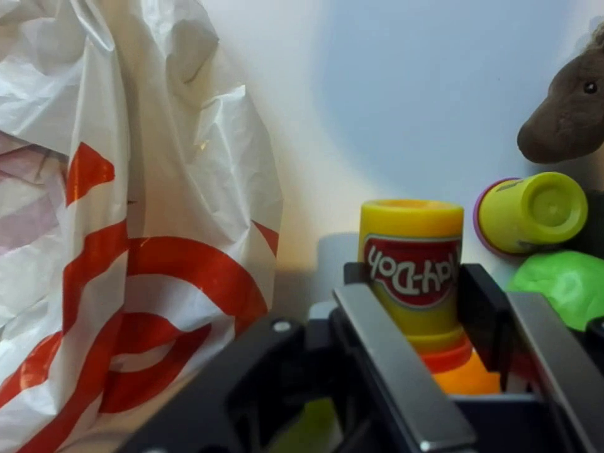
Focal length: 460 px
> Guess how far the surface at x=75, y=373 is from the lens. (Unit: centimeters) Format: JSON
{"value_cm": 23.4}
> For the surface at x=33, y=285 and the surface at x=318, y=325, how much farther from the camera is the first in centimeters? Format: JSON
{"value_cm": 17.2}
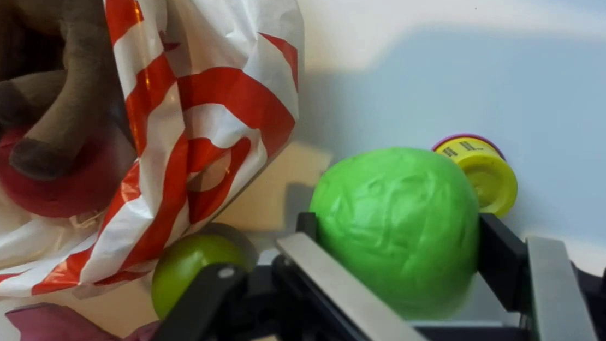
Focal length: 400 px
> Guess how far the surface at x=180, y=311 is from the lens. (Unit: centimeters) Format: JSON
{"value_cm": 9.4}
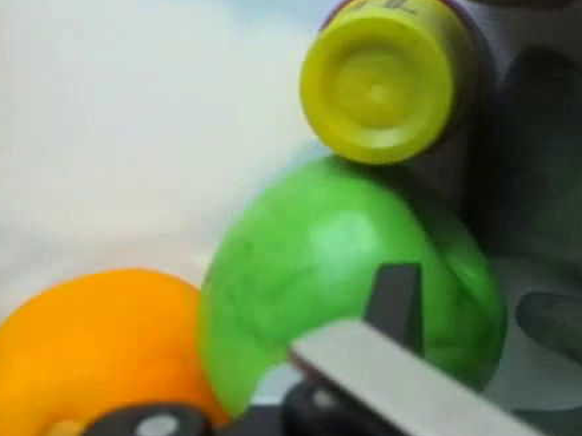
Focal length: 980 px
> Guess how far the surface at x=53, y=96 is from the lens. (Unit: centimeters) Format: JSON
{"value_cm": 31.7}
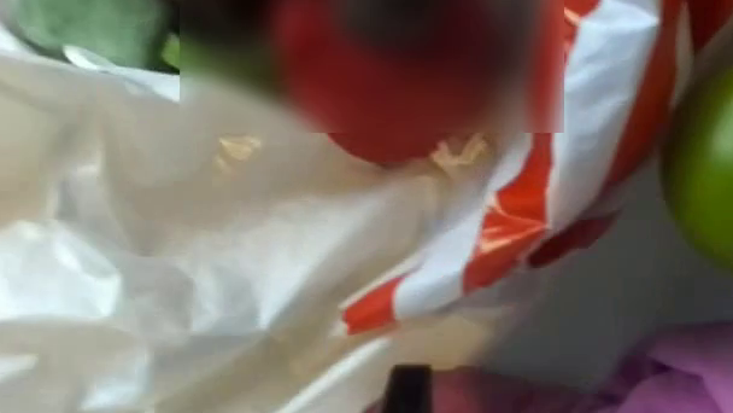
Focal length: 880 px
> Guess how far the surface at x=268, y=118 is from the lens. (Unit: centimeters) Format: JSON
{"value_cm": 29.8}
